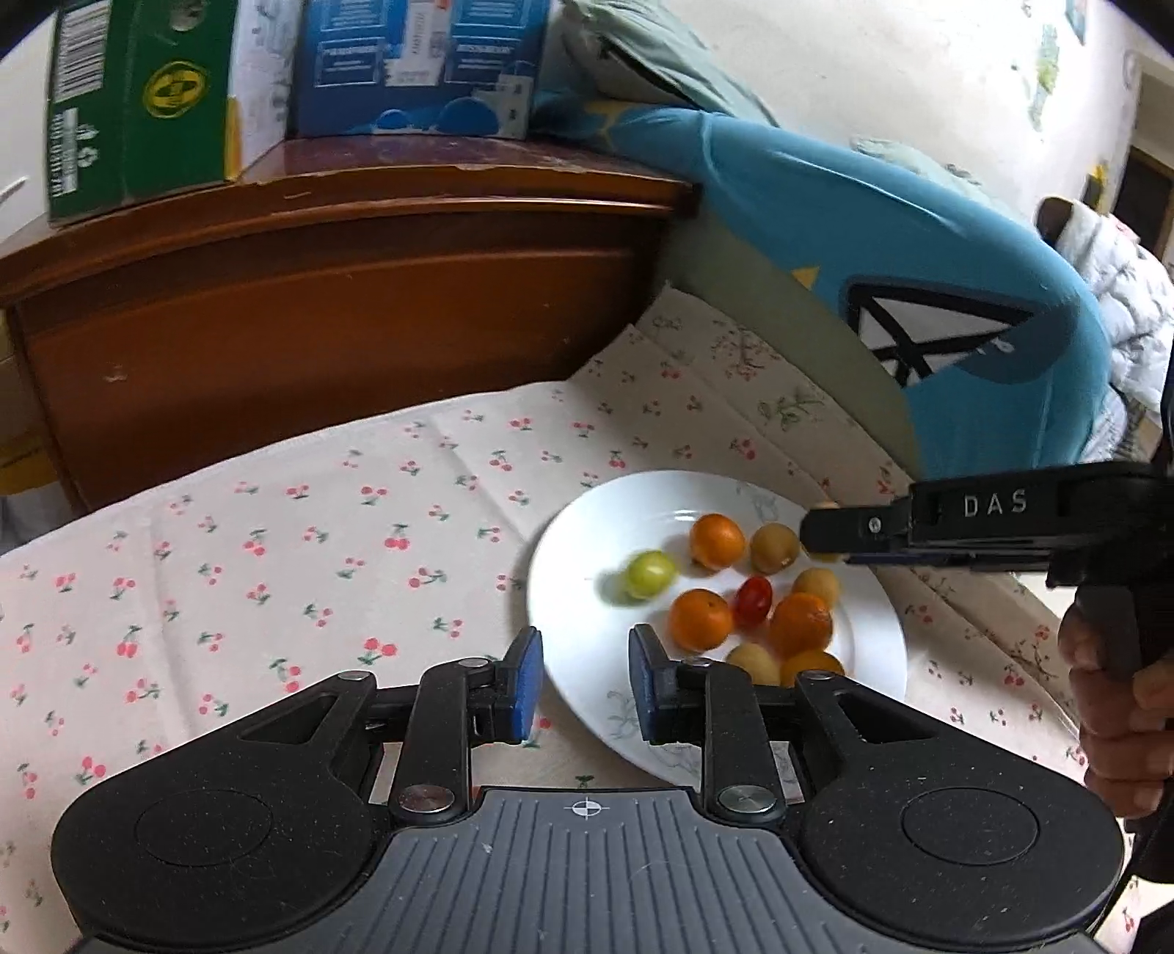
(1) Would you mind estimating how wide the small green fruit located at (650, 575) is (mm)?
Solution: 28 mm
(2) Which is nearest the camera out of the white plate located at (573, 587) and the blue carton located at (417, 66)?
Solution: The white plate
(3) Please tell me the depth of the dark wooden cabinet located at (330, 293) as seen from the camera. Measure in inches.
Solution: 11.0 in
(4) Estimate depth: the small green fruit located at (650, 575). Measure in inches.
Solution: 10.1 in
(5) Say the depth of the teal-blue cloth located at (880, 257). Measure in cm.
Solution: 24.6 cm
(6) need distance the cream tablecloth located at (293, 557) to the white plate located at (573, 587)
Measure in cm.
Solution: 14.2 cm
